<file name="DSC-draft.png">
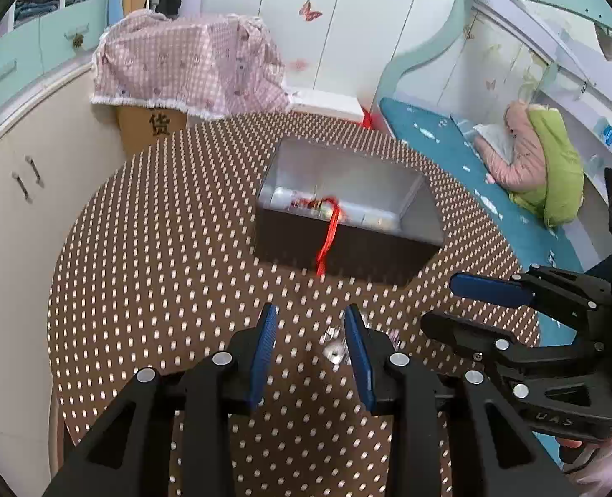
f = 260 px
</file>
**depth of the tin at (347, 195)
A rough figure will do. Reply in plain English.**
In camera coordinates, the tin at (347, 195) has a depth of 26 cm.

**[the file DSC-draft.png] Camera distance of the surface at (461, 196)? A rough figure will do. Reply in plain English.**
The picture puts the surface at (461, 196) at a depth of 34 cm.

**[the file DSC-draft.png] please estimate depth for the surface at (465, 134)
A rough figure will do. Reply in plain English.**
The camera depth at the surface at (465, 134) is 125 cm.

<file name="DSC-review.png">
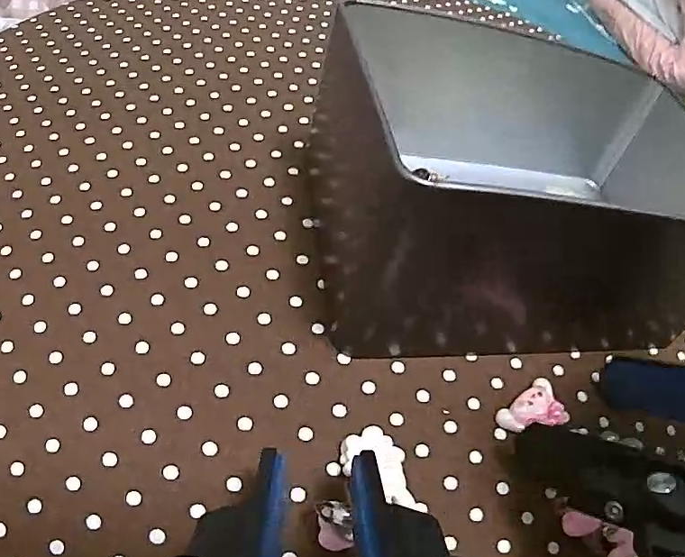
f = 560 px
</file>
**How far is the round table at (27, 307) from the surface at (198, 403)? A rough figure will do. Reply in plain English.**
The round table at (27, 307) and the surface at (198, 403) sit about 6 cm from each other.

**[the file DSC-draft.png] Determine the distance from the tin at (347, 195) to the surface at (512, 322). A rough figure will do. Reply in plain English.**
The actual distance between the tin at (347, 195) and the surface at (512, 322) is close to 25 cm.

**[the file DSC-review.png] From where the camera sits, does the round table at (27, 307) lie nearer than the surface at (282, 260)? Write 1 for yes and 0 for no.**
1

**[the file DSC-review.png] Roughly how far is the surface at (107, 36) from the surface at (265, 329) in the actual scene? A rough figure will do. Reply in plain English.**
Going straight from the surface at (107, 36) to the surface at (265, 329) covers 20 cm.

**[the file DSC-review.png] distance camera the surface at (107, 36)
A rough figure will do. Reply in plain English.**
The distance from the camera to the surface at (107, 36) comes out to 25 cm.

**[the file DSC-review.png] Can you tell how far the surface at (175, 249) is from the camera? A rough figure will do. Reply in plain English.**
The surface at (175, 249) is at a depth of 17 cm.

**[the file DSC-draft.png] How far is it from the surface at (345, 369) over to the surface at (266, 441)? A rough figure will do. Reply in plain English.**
The surface at (266, 441) lies at a distance from the surface at (345, 369) of about 8 cm.

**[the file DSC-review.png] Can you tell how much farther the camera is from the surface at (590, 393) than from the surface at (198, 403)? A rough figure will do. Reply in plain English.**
The surface at (590, 393) is more remote from the camera than the surface at (198, 403) by 3 cm.

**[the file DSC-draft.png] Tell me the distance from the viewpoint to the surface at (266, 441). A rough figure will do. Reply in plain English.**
The z-distance from the camera to the surface at (266, 441) is 13 cm.

